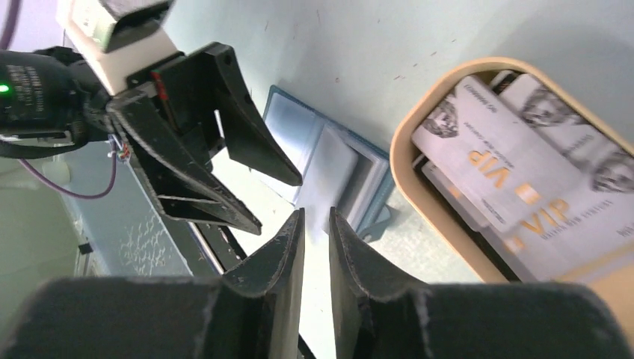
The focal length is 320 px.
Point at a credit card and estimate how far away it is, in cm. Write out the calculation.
Pixel: (502, 166)
Opposite edges: (437, 106), (542, 204)
Span in pixels = sqrt((542 - 437)**2 + (204 - 106)**2) = 144 px
True span ~ 8.4 cm
Depth = focal length * true span / span in pixels = 320 * 8.4 / 144 = 18.7 cm
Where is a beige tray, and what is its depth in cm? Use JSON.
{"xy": [613, 287], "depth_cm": 18.4}
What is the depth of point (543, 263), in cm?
19.1
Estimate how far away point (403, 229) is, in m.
0.27
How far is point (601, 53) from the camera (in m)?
0.17
